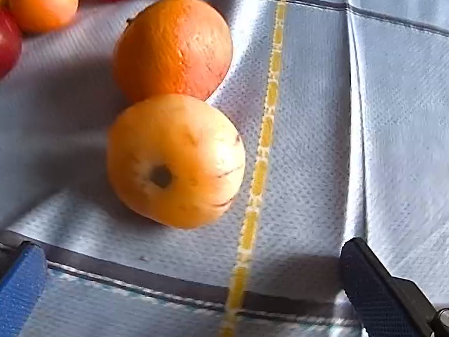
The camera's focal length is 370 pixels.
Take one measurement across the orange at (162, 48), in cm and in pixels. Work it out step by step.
Actual size ≈ 4.1 cm
Edges: (114, 50), (232, 46)
Apparent size = sqrt((232 - 114)^2 + (50 - 46)^2) = 118 px
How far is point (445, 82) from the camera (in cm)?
15.5
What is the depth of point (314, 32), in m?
0.172
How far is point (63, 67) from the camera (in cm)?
16.0
